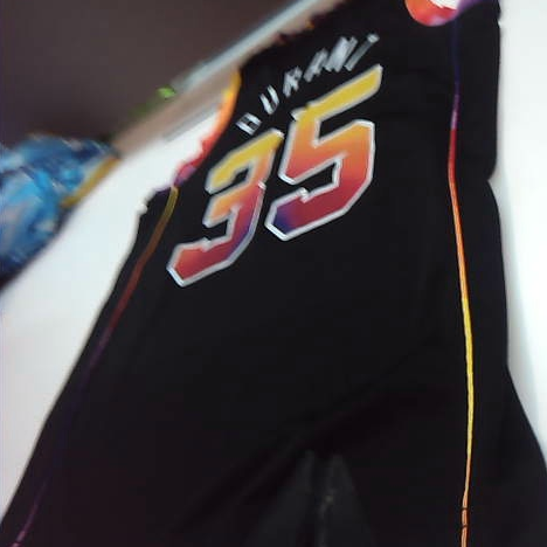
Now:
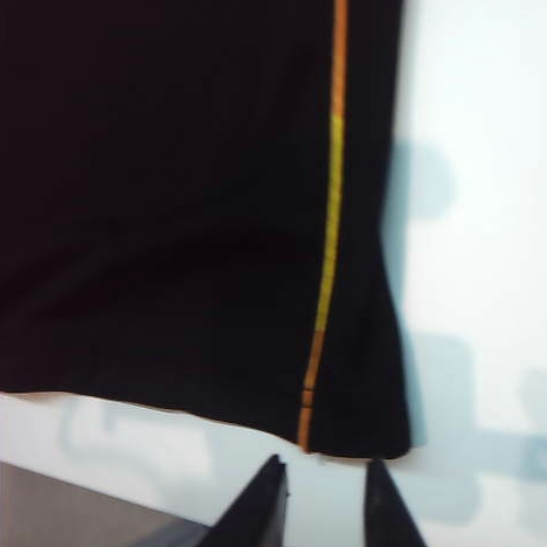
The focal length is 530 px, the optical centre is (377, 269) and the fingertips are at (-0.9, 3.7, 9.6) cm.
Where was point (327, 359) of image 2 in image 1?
[475, 477]
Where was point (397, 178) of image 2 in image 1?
[517, 331]
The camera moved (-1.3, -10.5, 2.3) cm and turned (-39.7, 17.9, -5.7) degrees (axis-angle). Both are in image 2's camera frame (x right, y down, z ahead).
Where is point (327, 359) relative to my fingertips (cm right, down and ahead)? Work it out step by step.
In image 1: (475, 477)
Lens distortion: small
Corrected for the turn = (475, 477) rotated by (39.7, -17.9, 5.7) degrees = (299, 91)
Shift in y = 91 - 359 = -268 px
Pixels from centre = 91 - 269 = -178 px
Depth = (focal length * move down - pixels from centre * move ahead) / shift = (530 * (-10.5) - (-178) * 2.3) / (-268) = (-5565 - (-409.4)) / (-268) = -5155.6 / (-268) = 19.2 cm
Right of the camera = (x - centre x) * depth / focal length = (327 - 377) * 19.2 / 530 = -1.8 cm
Down from the camera = (y - centre y) * depth / focal length = (359 - 269) * 19.2 / 530 = 3.3 cm
Offset = (right, down, depth) - fingertips = (-1.8, 3.3, 19.2) - (-0.9, 3.7, 9.6) = (-0.9, -0.4, 9.6) cm
Between the fingers? no
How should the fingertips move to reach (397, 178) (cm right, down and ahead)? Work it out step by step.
In image 1: (517, 331)
Lens distortion: small
Corrected for the turn = (517, 331) rotated by (39.7, -17.9, 5.7) degrees = (364, -66)
Shift in y = -66 - 178 = -244 px
Pixels from centre = -66 - 269 = -335 px
Depth = (focal length * move down - pixels from centre * move ahead) / shift = (530 * (-10.5) - (-335) * 2.3) / (-244) = (-5565 - (-770.5)) / (-244) = -4794.5 / (-244) = 19.6 cm
Right of the camera = (x - centre x) * depth / focal length = (397 - 377) * 19.6 / 530 = 0.7 cm
Down from the camera = (y - centre y) * depth / focal length = (178 - 269) * 19.6 / 530 = -3.4 cm
Offset = (right, down, depth) - fingertips = (0.7, -3.4, 19.6) - (-0.9, 3.7, 9.6) = (1.6, -7.1, 10.0) cm
Between the fingers? no
